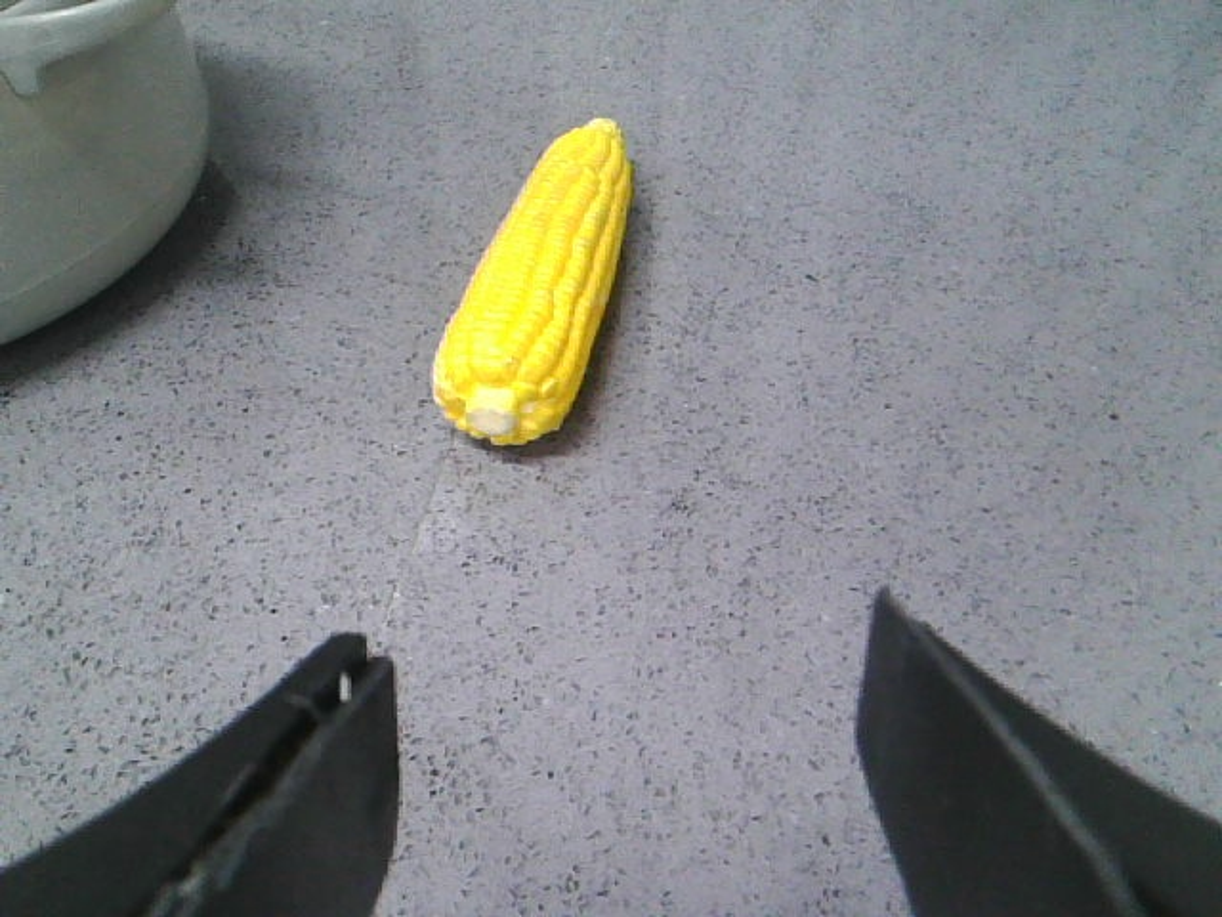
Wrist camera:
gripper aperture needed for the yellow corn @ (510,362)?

0.048 m

